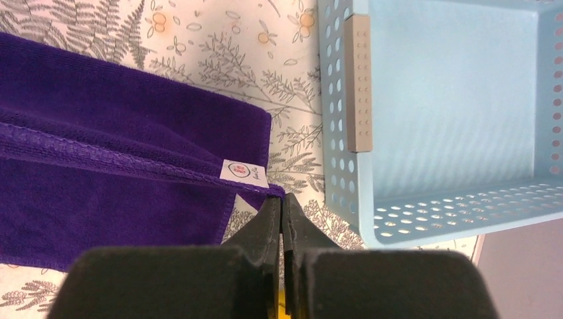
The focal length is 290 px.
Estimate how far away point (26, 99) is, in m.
0.19
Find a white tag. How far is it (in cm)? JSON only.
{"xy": [239, 172], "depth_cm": 15.0}
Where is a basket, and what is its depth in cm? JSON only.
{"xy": [442, 68], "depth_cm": 28.4}
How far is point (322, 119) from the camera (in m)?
0.25
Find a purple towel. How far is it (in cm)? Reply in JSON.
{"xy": [116, 189], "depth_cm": 20.6}
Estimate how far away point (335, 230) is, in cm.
26.5
